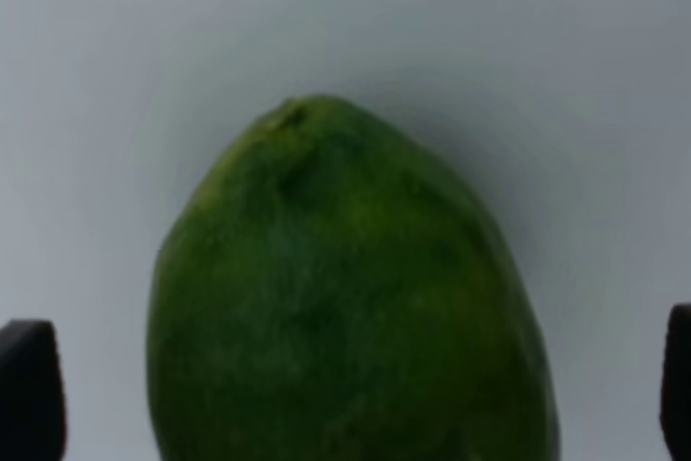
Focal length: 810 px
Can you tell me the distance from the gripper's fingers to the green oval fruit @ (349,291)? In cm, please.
roughly 2.3 centimetres
